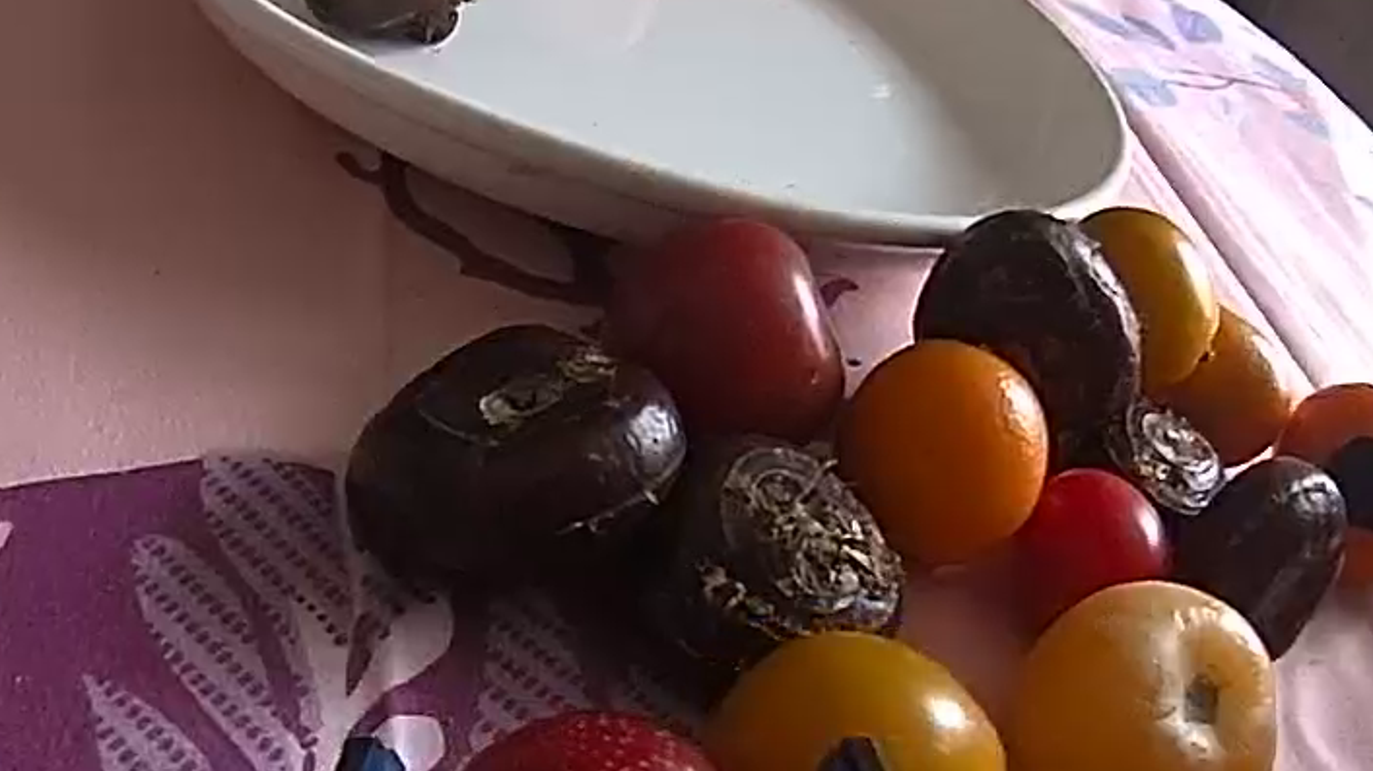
> For grasp planning: is the width of the dark brown round fruit at (531, 451) more than 1.9 centimeters? Return JSON.
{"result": true}
> is the dark brown round fruit at (531, 451) farther from the camera than the white plate at (791, 57) or closer? one word please
Return JSON.
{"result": "closer"}
> From the viewpoint of the camera, is the white plate at (791, 57) to the right or left of the dark brown round fruit at (531, 451)? Return JSON.
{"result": "right"}
> To get the dark brown round fruit at (531, 451) onto the white plate at (791, 57), is the required image direction down or up? Return JSON.
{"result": "up"}
